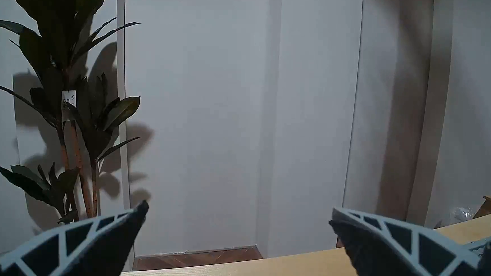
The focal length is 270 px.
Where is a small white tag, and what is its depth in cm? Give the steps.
Pixel: (68, 94)
Edge pixels: (68, 90), (69, 120)
Span in pixels = √((69 - 68)² + (120 - 90)²) = 30 px
Real span ≈ 12.3 cm
Distance from the camera = focal length · real span / span in pixels = 270 · 12.3 / 30 = 110.7 cm
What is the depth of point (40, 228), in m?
1.294
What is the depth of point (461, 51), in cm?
177.1
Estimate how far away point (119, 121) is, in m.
1.244
